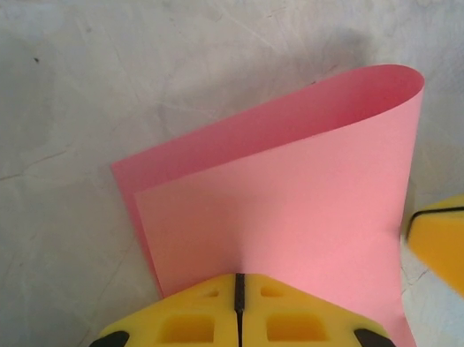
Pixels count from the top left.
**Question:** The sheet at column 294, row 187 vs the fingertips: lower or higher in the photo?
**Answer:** higher

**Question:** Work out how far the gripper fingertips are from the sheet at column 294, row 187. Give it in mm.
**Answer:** 32 millimeters

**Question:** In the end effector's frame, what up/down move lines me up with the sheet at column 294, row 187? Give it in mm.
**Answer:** 23 millimeters up

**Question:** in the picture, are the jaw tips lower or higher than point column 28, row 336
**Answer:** higher

